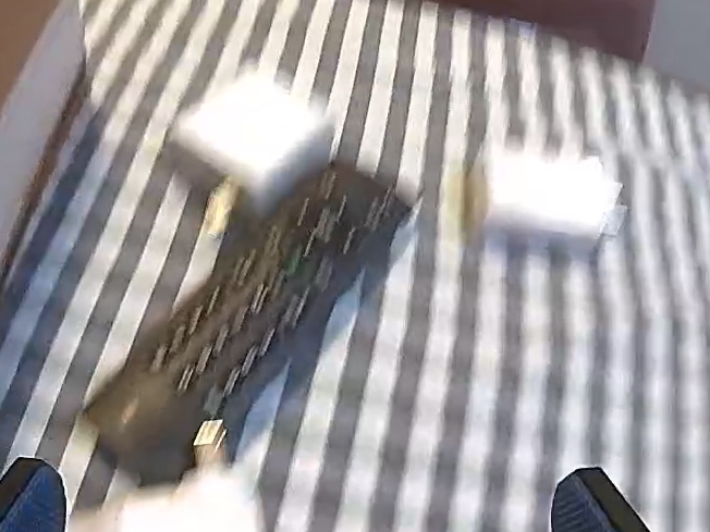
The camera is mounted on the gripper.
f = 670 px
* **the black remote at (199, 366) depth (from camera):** 21.6 centimeters
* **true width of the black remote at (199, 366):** 4.0 centimeters
